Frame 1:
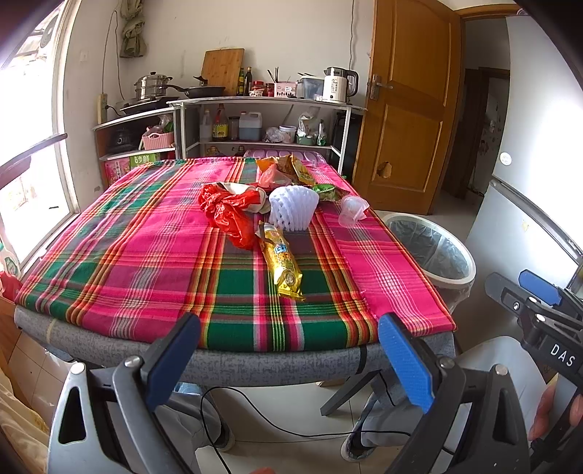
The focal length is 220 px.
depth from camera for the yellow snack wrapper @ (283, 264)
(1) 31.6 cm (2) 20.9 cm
2

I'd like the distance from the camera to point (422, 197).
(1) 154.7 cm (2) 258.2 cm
1

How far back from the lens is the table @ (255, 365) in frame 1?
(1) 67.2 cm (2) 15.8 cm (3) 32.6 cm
2

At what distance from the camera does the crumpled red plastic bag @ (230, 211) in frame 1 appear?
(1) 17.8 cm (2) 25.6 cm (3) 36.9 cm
2

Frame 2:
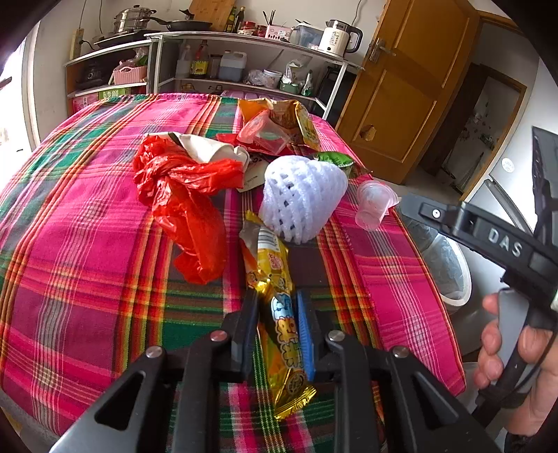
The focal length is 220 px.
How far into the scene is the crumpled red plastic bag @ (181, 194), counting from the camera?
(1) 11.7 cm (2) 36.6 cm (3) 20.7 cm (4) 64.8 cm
1

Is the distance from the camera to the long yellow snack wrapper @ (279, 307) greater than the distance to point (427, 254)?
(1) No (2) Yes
1

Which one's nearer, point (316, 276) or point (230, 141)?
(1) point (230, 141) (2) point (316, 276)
2

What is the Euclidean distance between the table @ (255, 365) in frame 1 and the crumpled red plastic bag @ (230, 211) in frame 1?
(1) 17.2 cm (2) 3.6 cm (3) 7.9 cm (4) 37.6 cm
1

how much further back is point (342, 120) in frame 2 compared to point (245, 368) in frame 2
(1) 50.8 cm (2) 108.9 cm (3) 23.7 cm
2

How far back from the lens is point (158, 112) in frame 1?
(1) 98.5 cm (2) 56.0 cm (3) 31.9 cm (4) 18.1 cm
1

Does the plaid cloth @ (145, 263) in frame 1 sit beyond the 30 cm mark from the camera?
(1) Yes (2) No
2

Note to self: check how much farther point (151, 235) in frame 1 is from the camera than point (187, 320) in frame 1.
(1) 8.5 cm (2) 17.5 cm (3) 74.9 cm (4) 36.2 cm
2

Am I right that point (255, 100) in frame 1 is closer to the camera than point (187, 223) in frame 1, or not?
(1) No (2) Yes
1

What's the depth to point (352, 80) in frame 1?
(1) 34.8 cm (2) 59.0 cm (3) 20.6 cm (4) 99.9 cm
4

